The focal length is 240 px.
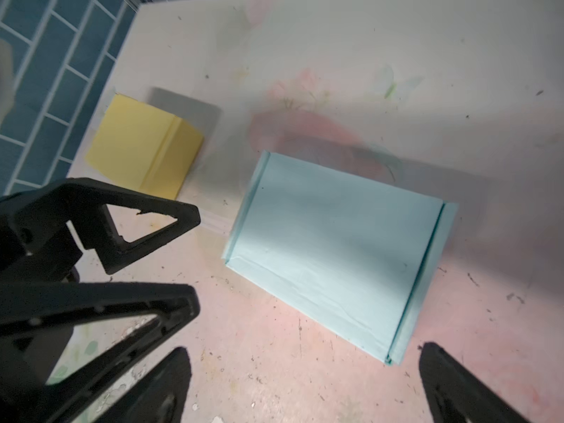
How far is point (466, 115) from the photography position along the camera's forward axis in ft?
0.62

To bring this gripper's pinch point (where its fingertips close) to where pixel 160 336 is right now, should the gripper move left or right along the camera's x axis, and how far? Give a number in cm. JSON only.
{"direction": "left", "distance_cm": 5.8}

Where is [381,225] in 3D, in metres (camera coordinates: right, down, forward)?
(0.070, 0.009, 0.161)

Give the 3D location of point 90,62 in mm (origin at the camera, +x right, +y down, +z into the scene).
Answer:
(-377, -276, 521)

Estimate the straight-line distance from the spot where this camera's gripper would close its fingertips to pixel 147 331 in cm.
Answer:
6.3

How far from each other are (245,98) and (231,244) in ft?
0.62

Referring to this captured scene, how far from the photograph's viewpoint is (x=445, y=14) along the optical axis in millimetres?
217

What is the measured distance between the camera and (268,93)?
0.30m

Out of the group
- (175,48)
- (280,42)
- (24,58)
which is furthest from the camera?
(24,58)

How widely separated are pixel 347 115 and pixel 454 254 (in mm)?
153

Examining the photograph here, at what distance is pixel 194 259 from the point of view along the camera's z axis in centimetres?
28.9

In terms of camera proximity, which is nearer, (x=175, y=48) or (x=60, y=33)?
(x=175, y=48)

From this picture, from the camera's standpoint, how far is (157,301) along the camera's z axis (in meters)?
0.10

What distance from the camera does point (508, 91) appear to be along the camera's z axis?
178 millimetres

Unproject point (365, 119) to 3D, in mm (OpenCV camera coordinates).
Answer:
(82, -83, 230)

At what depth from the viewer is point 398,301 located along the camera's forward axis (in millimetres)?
145

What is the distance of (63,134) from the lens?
0.52 m

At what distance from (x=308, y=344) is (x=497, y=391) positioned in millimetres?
134

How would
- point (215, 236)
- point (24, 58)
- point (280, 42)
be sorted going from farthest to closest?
point (24, 58)
point (280, 42)
point (215, 236)

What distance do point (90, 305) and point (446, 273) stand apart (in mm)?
209

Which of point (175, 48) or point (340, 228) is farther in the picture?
point (175, 48)

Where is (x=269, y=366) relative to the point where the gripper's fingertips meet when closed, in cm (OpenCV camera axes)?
(-1.8, 7.9, 12.5)

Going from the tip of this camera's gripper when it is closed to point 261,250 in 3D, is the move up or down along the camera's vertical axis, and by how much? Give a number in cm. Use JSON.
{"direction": "up", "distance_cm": 2.3}

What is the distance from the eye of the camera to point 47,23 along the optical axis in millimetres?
464

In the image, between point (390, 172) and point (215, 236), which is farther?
point (215, 236)

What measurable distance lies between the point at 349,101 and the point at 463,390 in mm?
236

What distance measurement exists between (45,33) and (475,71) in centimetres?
65.6
